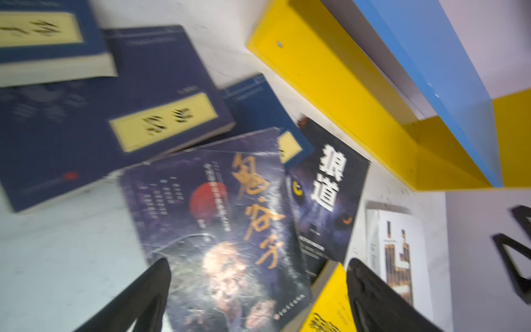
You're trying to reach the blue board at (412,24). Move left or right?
From what I can see, right.

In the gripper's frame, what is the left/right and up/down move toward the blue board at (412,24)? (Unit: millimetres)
It's 184 millimetres right and 126 millimetres up.

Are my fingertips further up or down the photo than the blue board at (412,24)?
In the photo, the fingertips appear further down.

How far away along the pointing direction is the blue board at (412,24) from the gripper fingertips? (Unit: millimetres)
Roughly 203 millimetres ahead of the tips.

